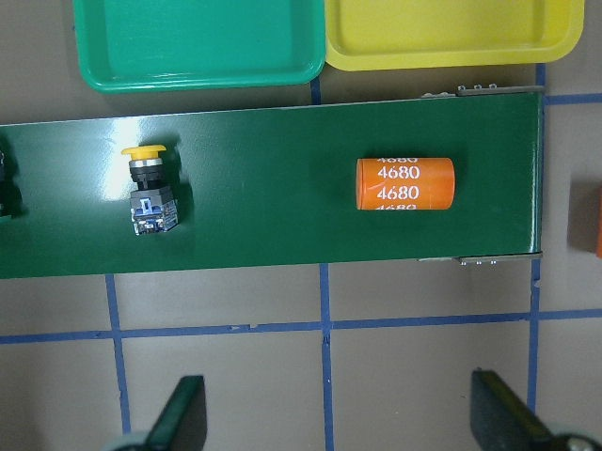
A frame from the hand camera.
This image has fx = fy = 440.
Camera-wise, the surface at <304, 177> or the surface at <479, 337>, which is closer?
(a) the surface at <304, 177>
(b) the surface at <479, 337>
Answer: (a) the surface at <304, 177>
The surface at <92, 75>: less than 10 inches from camera?
(a) No
(b) Yes
Answer: (a) No
Give me the direct distance from the surface at <367, 15> to the surface at <398, 200>.
(a) 8.1 inches
(b) 5.8 inches
(c) 11.4 inches
(d) 16.1 inches
Answer: (a) 8.1 inches
Between the surface at <304, 177> and the surface at <224, 118>, how far is it?
(a) 7.6 inches
(b) 3.6 inches
(c) 1.7 inches
Answer: (b) 3.6 inches
In the actual world, the surface at <479, 337> is how far from the surface at <456, 219>?
(a) 6.8 inches
(b) 12.0 inches
(c) 3.9 inches
(d) 2.2 inches
Answer: (a) 6.8 inches
depth from camera for the surface at <398, 200>
(a) 15.2 inches
(b) 7.4 inches
(c) 3.6 inches
(d) 1.8 inches
Answer: (a) 15.2 inches
Quick one: depth of the surface at <367, 15>?
(a) 17.8 inches
(b) 27.2 inches
Answer: (a) 17.8 inches
